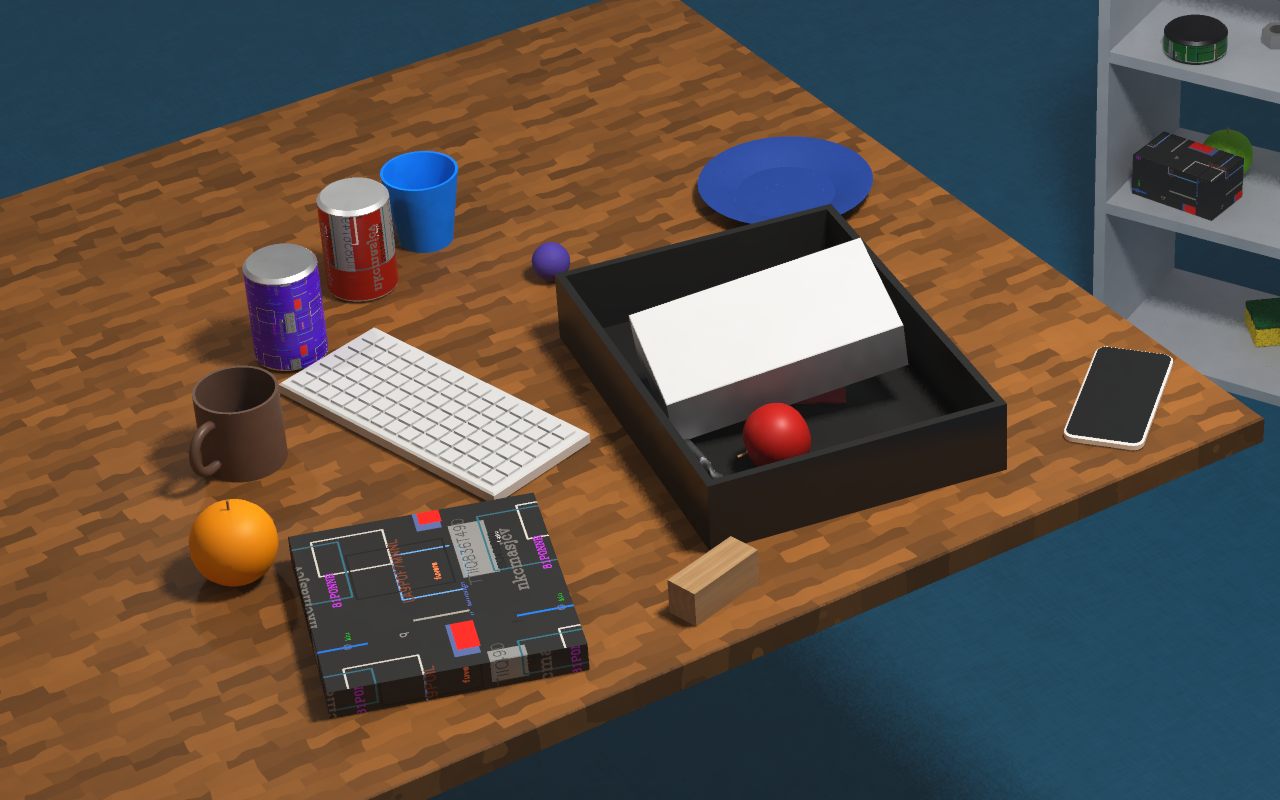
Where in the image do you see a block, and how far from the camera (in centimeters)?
(713, 581), 303.4 centimeters

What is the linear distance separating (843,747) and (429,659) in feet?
4.391

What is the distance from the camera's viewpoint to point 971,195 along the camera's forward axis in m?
5.289

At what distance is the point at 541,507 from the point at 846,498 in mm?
287

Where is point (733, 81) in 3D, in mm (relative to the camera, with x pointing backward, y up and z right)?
(-3856, 359, 105)

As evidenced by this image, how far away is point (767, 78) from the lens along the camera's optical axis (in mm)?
3857

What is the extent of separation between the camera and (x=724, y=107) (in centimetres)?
380.8

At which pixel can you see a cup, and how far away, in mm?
[422, 199], 3540 mm

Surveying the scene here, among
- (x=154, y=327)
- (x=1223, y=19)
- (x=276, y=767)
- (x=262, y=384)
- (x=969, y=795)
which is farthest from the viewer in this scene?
(x=1223, y=19)

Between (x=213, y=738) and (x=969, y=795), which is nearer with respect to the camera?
(x=213, y=738)

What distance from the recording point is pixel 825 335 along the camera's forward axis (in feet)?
10.621

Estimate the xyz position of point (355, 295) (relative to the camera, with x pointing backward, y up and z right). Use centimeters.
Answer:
(-350.7, 10.7, -29.1)

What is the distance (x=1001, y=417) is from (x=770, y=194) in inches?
21.93

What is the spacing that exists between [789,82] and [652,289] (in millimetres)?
498

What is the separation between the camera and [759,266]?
3.477m

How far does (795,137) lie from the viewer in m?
3.707

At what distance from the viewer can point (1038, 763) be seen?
13.708 ft

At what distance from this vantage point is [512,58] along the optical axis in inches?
154.72

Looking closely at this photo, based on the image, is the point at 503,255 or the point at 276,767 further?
the point at 503,255
